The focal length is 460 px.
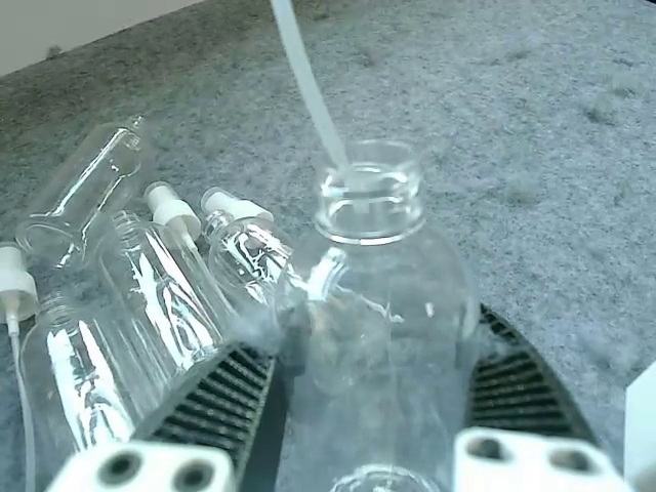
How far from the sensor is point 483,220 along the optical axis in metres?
0.271

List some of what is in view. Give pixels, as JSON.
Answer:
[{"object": "thin translucent tube", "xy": [308, 82]}]

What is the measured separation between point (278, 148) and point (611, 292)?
8.59 inches

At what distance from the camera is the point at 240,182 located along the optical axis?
297 millimetres

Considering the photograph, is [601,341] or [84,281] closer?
[601,341]

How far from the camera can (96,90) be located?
37.5cm

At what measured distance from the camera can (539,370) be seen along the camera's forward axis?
0.094 meters

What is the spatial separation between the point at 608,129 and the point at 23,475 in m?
0.393

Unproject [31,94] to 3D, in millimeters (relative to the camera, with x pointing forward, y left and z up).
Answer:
(372, 238, 121)

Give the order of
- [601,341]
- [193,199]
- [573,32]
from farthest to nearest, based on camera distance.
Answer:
[573,32], [193,199], [601,341]

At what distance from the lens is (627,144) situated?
31.8cm

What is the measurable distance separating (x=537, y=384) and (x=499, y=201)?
21.0cm

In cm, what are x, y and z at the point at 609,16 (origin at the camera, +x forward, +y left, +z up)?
(45.9, -28.1, 22.7)

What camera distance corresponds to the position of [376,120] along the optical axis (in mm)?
342

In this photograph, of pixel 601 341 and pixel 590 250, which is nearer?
pixel 601 341

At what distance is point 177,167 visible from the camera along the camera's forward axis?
1.013 ft

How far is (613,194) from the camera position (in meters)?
0.285

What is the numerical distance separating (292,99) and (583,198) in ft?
0.714
